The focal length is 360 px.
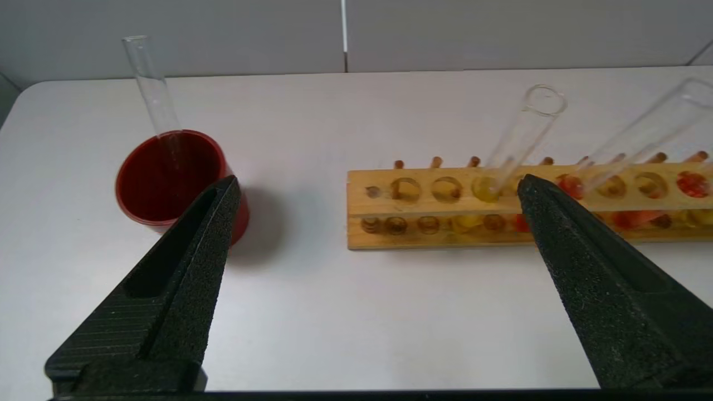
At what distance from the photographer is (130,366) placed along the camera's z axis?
62mm

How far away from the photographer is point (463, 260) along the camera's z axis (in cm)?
32.6

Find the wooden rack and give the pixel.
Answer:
(434, 214)

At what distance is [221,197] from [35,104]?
47.6cm

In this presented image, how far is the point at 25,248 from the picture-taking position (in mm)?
340

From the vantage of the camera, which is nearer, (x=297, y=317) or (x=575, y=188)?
(x=575, y=188)

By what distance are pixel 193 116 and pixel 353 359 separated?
30.9 centimetres

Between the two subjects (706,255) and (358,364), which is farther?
(706,255)

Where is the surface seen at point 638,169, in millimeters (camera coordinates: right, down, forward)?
(208, -21, 260)

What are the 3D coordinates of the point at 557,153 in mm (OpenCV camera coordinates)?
(213, -46, 372)

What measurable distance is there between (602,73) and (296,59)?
1.170 feet

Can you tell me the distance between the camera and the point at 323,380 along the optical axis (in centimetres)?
28.5

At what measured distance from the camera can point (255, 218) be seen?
348mm

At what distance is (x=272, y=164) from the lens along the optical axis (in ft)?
1.228

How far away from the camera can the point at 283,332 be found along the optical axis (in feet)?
0.990

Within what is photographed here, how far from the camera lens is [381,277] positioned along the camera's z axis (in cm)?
32.1

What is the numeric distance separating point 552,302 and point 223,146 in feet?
1.159

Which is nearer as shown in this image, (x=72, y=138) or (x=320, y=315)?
(x=320, y=315)
